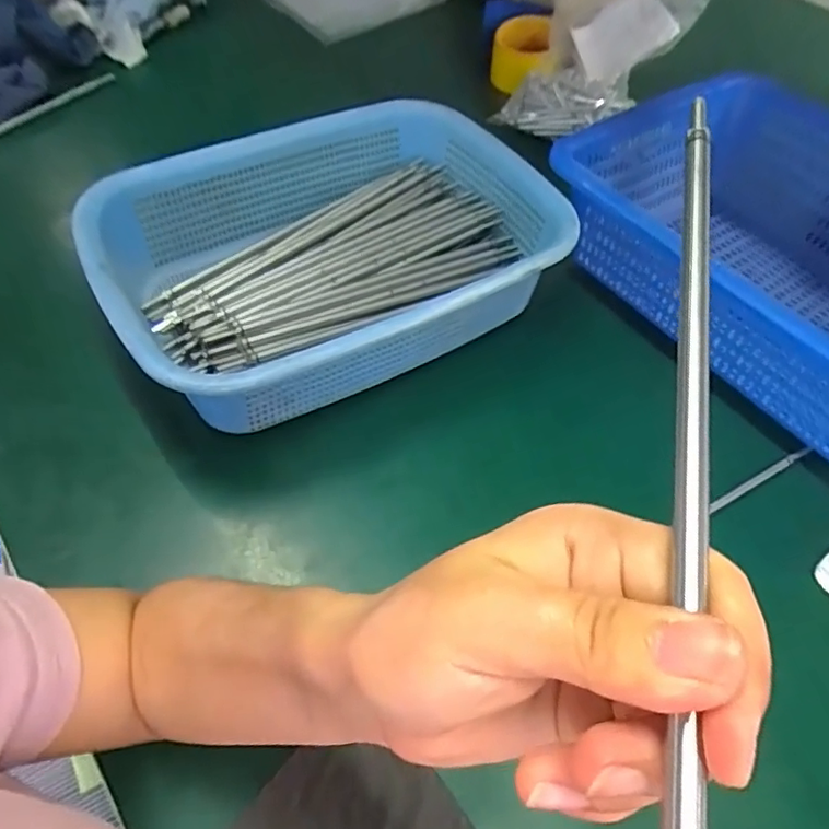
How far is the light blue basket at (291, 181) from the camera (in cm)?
50.9
